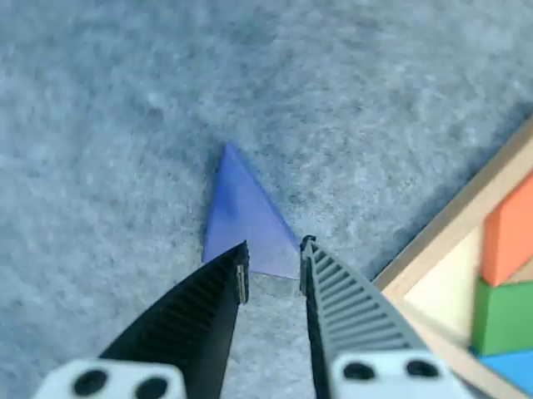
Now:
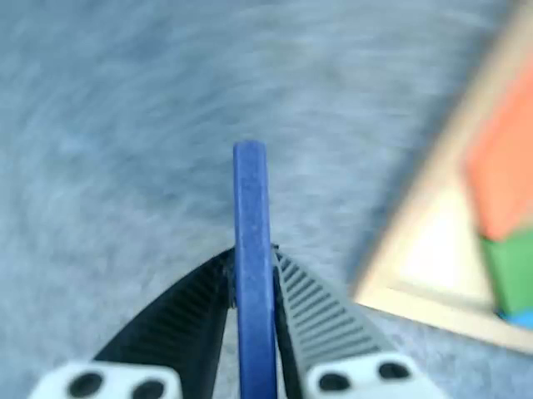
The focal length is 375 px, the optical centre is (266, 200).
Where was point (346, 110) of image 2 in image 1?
[404, 138]
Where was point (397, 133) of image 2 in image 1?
[438, 170]
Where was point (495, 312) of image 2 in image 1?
[469, 346]
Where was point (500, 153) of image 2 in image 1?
[517, 209]
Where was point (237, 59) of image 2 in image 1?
[328, 67]
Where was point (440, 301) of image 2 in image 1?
[429, 325]
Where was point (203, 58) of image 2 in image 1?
[299, 58]
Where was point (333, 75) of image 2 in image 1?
[403, 105]
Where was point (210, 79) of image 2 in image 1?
[298, 77]
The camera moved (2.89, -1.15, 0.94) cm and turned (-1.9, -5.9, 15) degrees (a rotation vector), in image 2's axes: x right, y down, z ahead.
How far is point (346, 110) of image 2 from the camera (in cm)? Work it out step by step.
In image 1: (404, 138)
Lens distortion: small
Corrected for the turn = (404, 138) rotated by (1.9, 5.9, -15) degrees = (427, 82)
Parallax in x = 427 - 346 = 81 px
Pixels from centre = 427 - 266 = 161 px
Depth = (focal length * move right - pixels from centre * move ahead) / parallax = (375 * 2.89 - 161 * 0.94) / 81 = (1083.75 - 151.34) / 81 = 932.41 / 81 = 11.5 cm
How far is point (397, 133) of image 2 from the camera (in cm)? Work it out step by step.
In image 1: (438, 170)
Lens distortion: small
Corrected for the turn = (438, 170) rotated by (1.9, 5.9, -15) degrees = (471, 104)
Parallax in x = 471 - 397 = 74 px
Pixels from centre = 471 - 266 = 205 px
Depth = (focal length * move right - pixels from centre * move ahead) / parallax = (375 * 2.89 - 205 * 0.94) / 74 = (1083.75 - 192.7) / 74 = 891.05 / 74 = 12.0 cm
